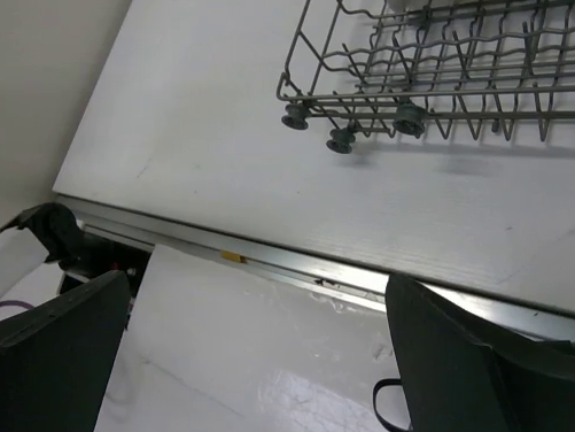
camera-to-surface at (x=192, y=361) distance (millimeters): 543
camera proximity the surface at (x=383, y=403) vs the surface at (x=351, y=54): surface at (x=383, y=403)
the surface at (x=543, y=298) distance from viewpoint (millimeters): 376
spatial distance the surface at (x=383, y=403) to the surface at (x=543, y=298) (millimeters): 165
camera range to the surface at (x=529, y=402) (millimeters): 66
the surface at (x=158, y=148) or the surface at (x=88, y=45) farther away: surface at (x=88, y=45)
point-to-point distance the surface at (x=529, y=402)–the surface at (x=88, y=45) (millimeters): 1039
